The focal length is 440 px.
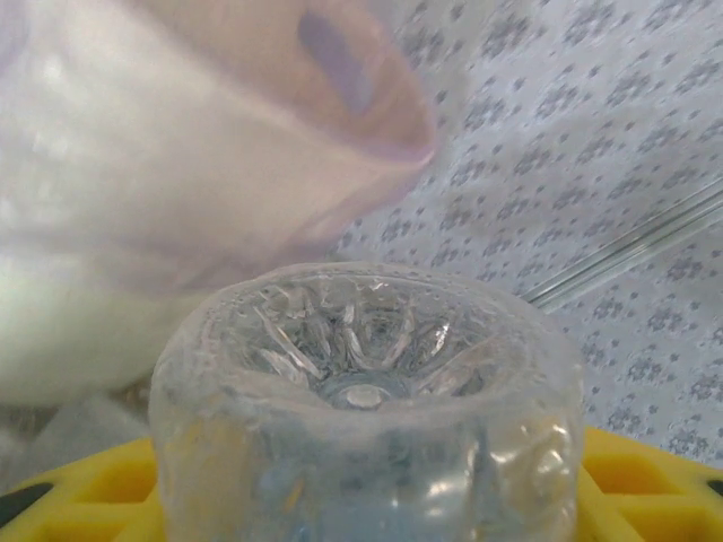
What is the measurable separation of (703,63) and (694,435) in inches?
19.55

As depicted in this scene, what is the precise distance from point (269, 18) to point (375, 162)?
228mm

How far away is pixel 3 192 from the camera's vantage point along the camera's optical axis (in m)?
0.135

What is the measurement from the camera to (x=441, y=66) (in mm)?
447

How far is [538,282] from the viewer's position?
2.720 ft

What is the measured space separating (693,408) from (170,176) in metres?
0.768

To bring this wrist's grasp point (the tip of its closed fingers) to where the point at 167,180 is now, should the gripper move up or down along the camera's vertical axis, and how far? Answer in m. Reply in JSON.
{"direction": "up", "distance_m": 0.063}

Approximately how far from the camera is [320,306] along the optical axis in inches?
4.23

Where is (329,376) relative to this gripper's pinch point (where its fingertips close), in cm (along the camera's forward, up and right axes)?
(1.2, 1.0, -1.0)

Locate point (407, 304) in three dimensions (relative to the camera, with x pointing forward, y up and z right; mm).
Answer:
(108, -8, 10)

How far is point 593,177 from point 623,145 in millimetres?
57

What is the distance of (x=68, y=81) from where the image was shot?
113 millimetres

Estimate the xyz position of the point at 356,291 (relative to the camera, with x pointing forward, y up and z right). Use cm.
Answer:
(11.1, -0.5, -0.3)

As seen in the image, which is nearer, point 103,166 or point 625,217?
point 103,166

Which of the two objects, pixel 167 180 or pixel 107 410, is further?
pixel 107 410

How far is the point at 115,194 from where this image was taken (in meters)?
0.138

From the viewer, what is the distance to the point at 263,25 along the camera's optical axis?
32.9 centimetres

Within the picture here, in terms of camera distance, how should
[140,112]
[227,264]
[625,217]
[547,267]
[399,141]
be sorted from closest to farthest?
[140,112] < [227,264] < [399,141] < [625,217] < [547,267]

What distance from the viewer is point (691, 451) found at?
24.55 inches

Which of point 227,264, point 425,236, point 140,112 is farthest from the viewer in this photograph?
point 425,236

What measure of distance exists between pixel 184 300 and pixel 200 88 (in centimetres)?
11.2

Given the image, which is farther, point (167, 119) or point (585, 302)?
point (585, 302)

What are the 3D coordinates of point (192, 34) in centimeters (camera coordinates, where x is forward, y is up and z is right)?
(33.5, 18.1, -13.3)

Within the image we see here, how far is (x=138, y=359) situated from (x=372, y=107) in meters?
0.223

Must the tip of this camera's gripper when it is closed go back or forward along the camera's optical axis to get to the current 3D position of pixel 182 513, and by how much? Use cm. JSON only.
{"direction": "back", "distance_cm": 3.5}

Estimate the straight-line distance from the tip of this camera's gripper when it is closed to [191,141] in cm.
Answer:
9.7

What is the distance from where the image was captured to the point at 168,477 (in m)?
0.064
